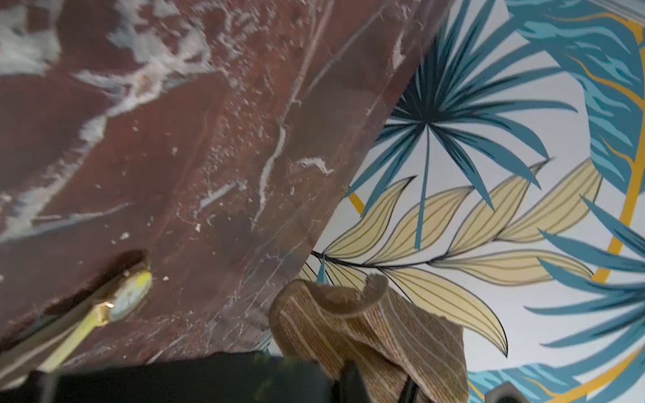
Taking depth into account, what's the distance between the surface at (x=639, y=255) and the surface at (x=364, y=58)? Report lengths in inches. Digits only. 19.1
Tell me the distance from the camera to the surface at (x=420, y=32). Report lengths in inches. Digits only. 17.9
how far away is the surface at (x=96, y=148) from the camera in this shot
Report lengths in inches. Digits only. 6.3
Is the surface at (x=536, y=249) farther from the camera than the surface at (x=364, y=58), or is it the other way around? surface at (x=536, y=249)
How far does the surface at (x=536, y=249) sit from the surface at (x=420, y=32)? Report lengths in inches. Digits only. 14.0
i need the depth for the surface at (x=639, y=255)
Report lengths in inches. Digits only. 21.1
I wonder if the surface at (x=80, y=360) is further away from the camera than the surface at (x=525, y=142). no
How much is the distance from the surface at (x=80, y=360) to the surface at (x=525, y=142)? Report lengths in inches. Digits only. 23.0
